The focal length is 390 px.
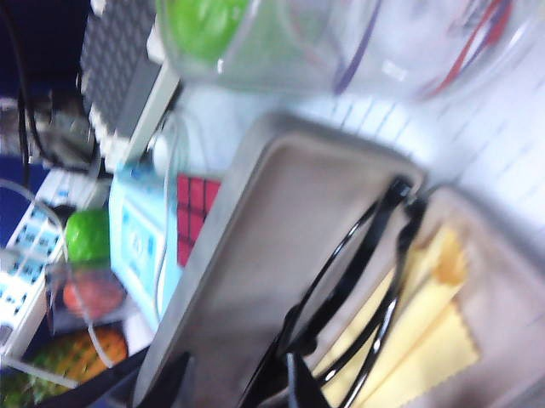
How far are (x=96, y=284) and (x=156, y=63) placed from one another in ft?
0.980

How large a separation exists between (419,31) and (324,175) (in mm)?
70

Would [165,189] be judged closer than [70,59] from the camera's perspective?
Yes

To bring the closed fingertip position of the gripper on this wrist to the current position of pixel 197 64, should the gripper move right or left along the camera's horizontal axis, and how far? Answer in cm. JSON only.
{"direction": "left", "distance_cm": 2.8}

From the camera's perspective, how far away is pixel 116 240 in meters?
0.398

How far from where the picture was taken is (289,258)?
13.9cm

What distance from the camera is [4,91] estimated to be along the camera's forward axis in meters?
0.431

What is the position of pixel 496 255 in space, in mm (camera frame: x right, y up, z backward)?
(65, -16, -116)

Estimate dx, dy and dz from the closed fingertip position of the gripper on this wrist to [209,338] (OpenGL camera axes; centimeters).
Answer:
(-1.6, -1.3, -4.8)

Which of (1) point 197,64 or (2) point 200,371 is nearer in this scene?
(2) point 200,371

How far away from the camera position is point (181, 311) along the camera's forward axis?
12.4 centimetres

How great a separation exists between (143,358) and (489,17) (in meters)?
0.170

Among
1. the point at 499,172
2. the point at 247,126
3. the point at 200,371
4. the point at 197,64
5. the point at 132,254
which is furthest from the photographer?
the point at 132,254

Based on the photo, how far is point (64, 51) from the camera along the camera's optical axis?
0.448m

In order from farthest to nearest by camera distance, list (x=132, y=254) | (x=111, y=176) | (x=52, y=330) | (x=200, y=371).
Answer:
(x=111, y=176) > (x=52, y=330) > (x=132, y=254) > (x=200, y=371)

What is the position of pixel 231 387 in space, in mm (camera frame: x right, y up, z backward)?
(-20, -81, -170)

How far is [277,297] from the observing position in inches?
5.85

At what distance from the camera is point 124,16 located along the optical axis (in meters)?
0.320

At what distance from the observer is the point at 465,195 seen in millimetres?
136

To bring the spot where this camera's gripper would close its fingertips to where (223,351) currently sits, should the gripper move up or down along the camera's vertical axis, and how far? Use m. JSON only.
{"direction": "down", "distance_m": 0.021}

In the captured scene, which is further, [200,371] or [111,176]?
[111,176]

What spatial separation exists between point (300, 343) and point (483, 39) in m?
0.126

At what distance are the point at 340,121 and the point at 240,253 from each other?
0.092 m

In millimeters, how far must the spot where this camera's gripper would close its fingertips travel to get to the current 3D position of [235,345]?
62

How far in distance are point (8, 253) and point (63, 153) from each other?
17.3 centimetres

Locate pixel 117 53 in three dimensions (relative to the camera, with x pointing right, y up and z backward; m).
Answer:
(-0.142, 0.133, -0.346)

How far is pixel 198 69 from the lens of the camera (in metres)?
0.183
